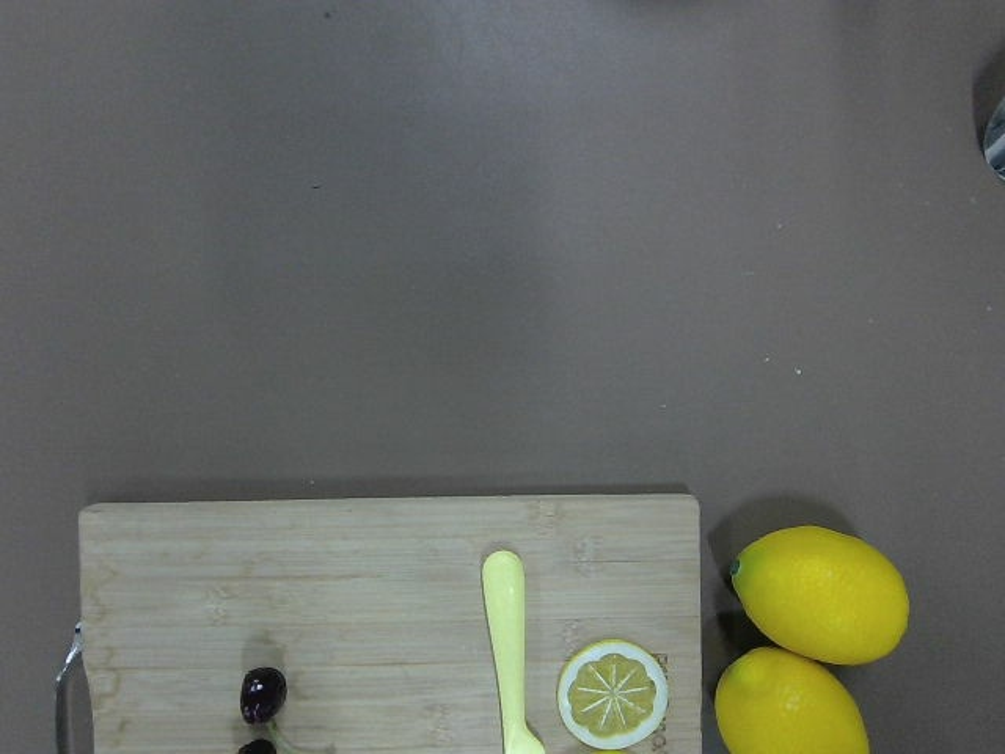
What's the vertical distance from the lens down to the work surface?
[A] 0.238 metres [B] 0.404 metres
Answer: [B] 0.404 metres
